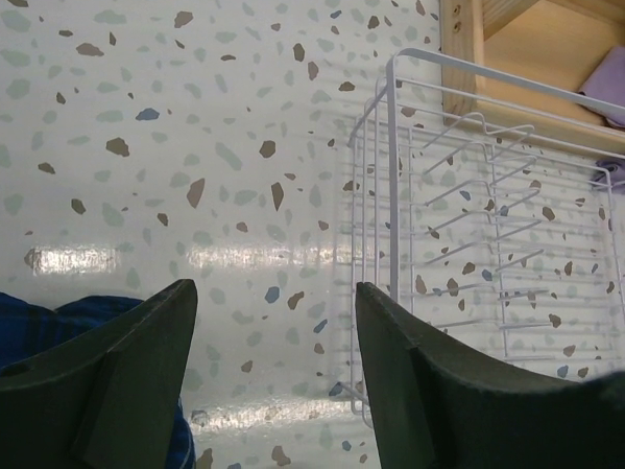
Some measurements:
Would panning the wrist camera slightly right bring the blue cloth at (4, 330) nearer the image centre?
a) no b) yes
a
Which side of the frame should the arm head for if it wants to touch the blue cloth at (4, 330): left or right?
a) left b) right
a
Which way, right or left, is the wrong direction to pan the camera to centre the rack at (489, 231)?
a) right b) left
b
